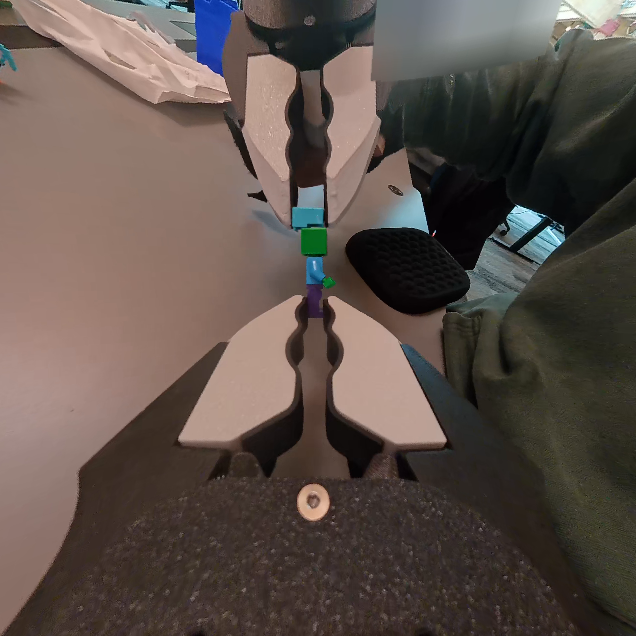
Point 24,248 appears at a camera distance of 17 centimeters.
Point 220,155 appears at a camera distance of 34 centimeters.
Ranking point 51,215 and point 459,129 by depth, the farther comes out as point 459,129.
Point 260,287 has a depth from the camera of 23 centimeters.
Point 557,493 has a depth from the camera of 15 centimeters.
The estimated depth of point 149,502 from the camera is 5 centimeters.
